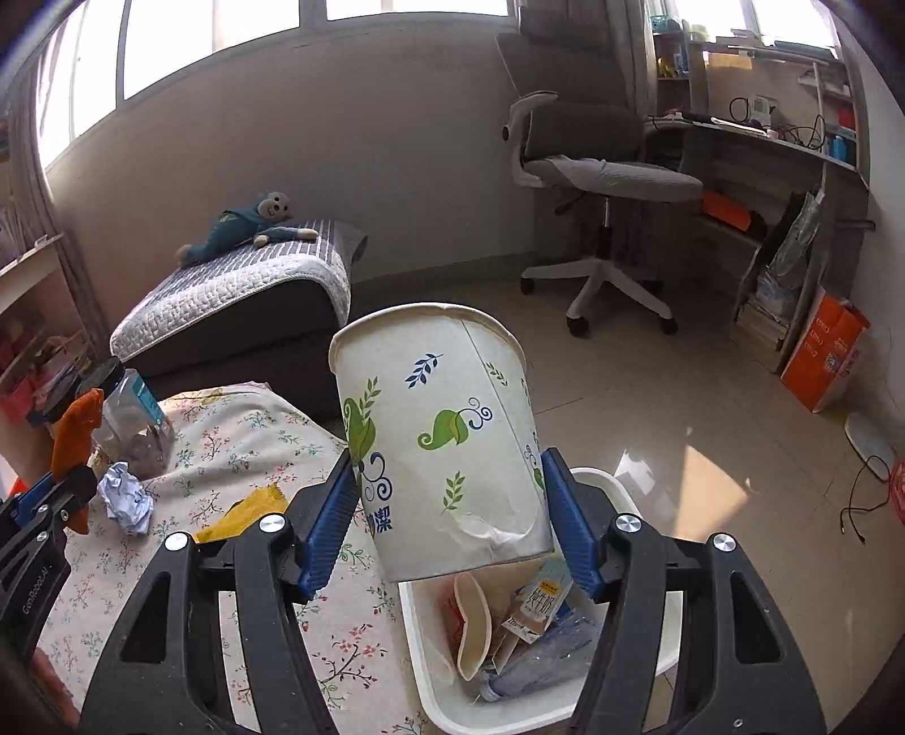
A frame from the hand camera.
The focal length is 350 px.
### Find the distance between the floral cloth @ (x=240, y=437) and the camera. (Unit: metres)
Along the camera's viewing axis, the floral cloth @ (x=240, y=437) is 0.384 metres out.

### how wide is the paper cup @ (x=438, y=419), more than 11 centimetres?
No

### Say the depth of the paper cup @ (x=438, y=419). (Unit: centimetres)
The paper cup @ (x=438, y=419) lies at roughly 9.3 centimetres from the camera.

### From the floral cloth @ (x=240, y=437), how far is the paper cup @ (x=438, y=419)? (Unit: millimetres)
The vector from the floral cloth @ (x=240, y=437) to the paper cup @ (x=438, y=419) has a length of 403 millimetres.

